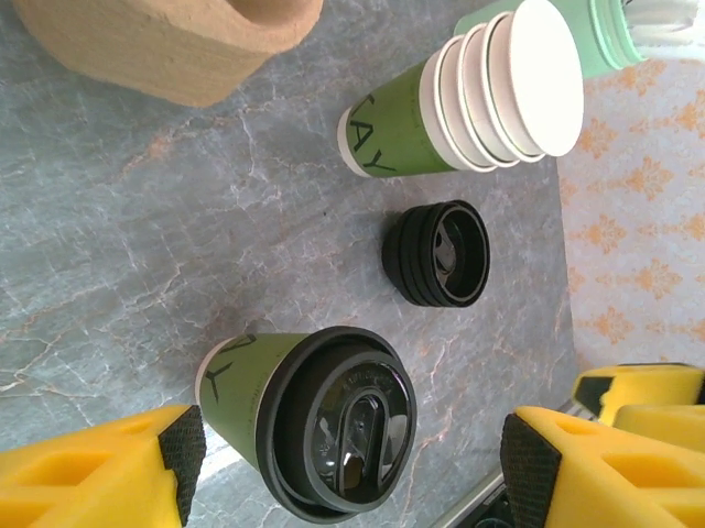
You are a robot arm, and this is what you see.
Operator: How far would the fingers have to move in a straight line to touch the cup near <248, 380>?
A) 123 millimeters B) 81 millimeters
Robot: A) 123 millimeters
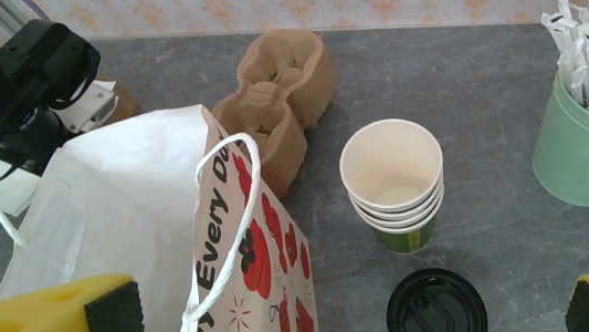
Operator: How far would the fingers have to move in a straight line to touch the brown pulp carrier near <276, 85>?
A) 445 millimeters B) 1257 millimeters C) 747 millimeters
Robot: A) 445 millimeters
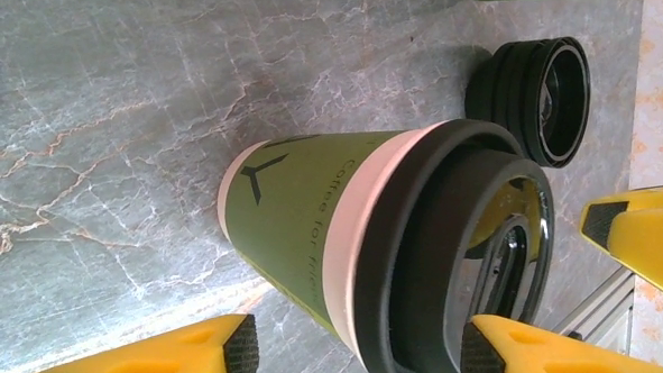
Operator: How far would the fingers have to move in a straight line to touch the green cup near <303, 226>?
A) 168 millimeters B) 50 millimeters C) 27 millimeters D) 91 millimeters
Robot: B) 50 millimeters
